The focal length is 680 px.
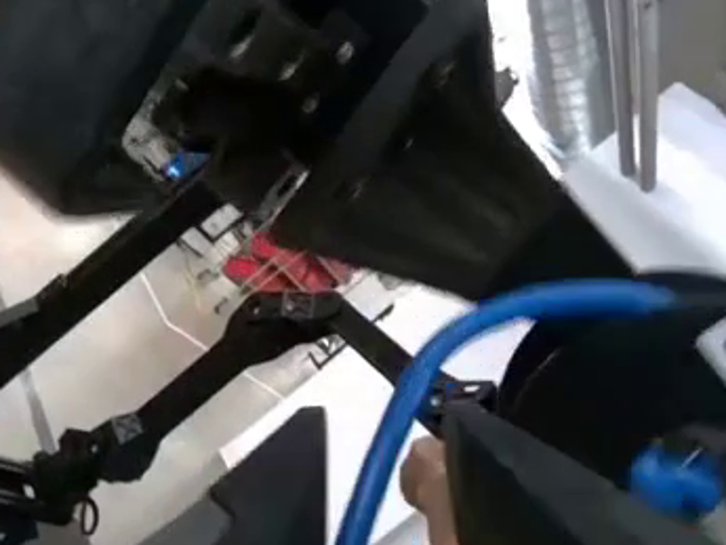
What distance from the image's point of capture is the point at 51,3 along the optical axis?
7.2 cm

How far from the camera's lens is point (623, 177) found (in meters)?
3.815

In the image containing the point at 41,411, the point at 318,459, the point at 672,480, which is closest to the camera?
the point at 318,459

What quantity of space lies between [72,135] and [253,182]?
0.057 metres

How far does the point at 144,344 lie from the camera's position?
3.955 meters

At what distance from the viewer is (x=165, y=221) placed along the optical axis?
622mm

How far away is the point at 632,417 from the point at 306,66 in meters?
0.083

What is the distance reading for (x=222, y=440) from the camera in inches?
153.62

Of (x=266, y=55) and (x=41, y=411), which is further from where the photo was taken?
(x=41, y=411)

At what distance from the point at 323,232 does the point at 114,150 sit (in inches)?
2.42

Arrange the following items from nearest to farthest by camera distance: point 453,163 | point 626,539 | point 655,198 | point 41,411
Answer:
point 626,539, point 453,163, point 41,411, point 655,198

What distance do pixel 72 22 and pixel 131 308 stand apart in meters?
4.348

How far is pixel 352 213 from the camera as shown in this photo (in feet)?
0.451

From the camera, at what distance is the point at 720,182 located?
3596 millimetres

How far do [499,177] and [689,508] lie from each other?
0.068 m

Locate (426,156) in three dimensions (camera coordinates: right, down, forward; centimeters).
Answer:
(1.2, -2.3, 13.8)

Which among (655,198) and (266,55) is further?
(655,198)

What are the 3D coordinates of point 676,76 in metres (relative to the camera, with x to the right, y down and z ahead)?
(1.669, -1.041, 3.814)

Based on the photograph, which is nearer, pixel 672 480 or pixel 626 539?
pixel 626 539

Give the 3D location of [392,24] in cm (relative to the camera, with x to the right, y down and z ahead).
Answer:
(0.5, -4.2, 12.0)

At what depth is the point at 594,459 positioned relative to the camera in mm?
119

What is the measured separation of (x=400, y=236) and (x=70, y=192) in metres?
0.076

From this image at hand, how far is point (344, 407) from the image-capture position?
3.672 metres
